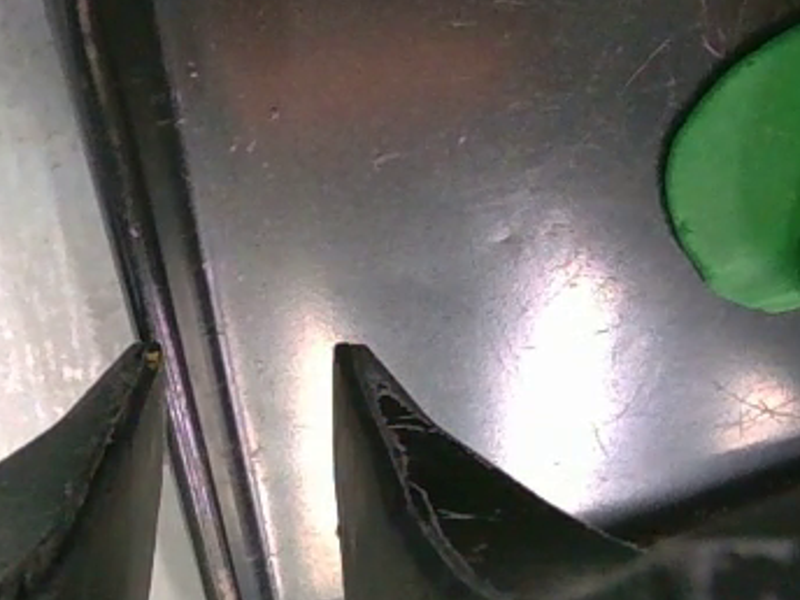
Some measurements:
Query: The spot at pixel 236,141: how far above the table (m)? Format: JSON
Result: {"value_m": 0.000}
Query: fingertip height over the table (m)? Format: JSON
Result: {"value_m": 0.034}
